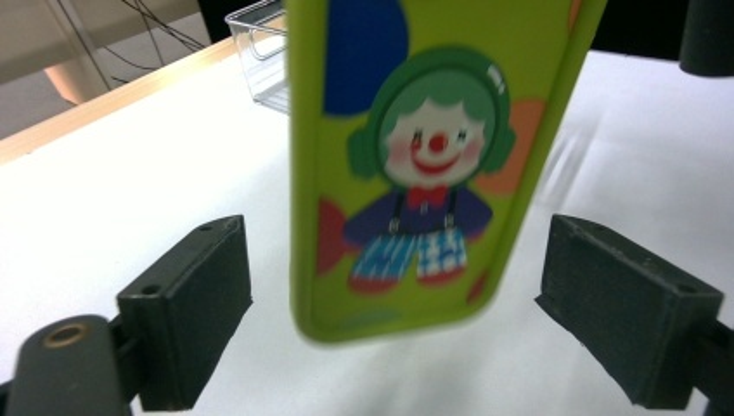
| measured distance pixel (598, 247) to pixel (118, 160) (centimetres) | 32.7 |
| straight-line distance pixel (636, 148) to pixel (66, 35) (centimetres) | 168.6 |
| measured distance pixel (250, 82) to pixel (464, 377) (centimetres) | 29.0 |
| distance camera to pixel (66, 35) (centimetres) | 128.5 |
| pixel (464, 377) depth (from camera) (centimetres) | 17.1 |
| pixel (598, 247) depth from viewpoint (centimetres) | 8.1 |
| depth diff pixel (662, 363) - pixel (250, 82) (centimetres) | -26.7 |
